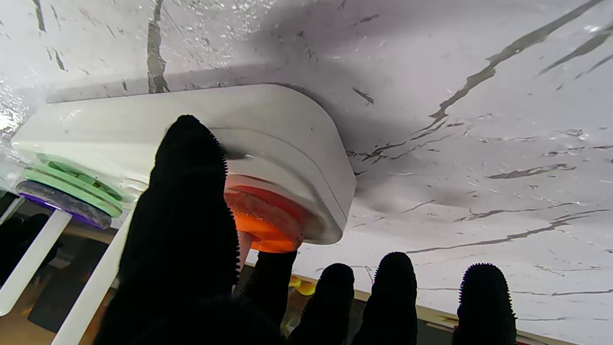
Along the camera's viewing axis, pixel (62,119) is 171 millimeters out.
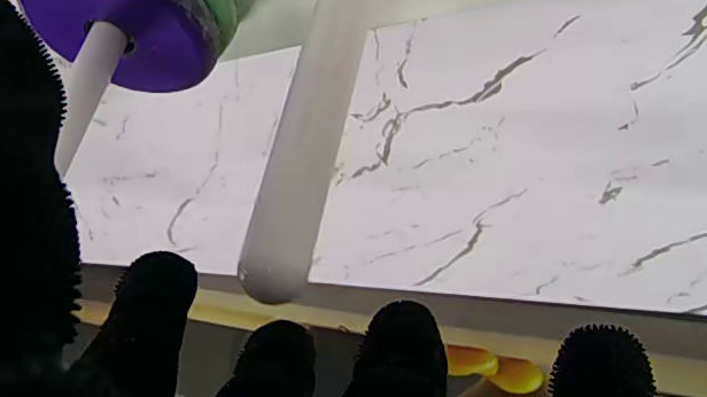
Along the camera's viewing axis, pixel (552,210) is 298 millimeters out.
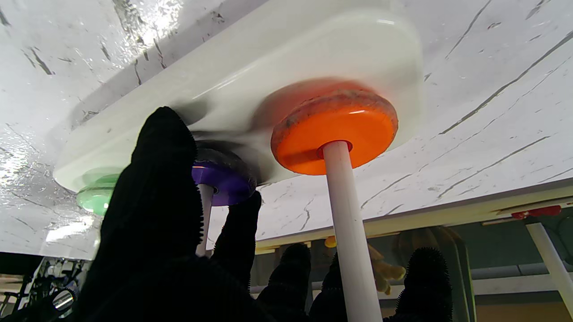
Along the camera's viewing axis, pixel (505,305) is 415 millimeters out.
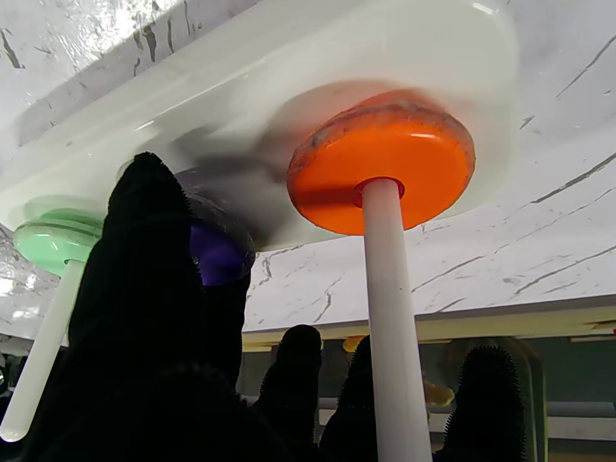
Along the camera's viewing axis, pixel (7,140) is 157 millimeters out.
